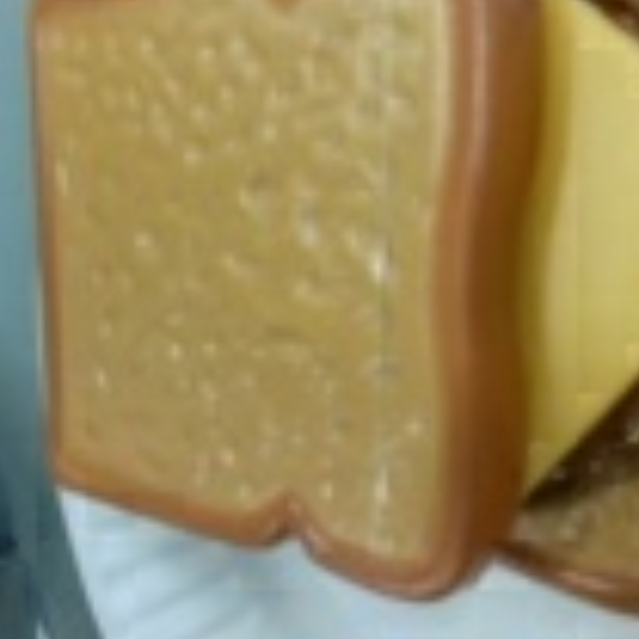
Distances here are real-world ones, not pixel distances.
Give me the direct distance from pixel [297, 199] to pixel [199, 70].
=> About 1 inch.
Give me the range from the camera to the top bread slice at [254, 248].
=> About 5 inches from the camera.
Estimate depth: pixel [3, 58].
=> 8 inches or so.
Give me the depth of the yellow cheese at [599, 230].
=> 4 inches.
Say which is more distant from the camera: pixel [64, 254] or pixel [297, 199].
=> That's pixel [64, 254].
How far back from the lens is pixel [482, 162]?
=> Close to 4 inches.
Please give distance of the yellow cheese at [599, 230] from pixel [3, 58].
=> 6 inches or so.
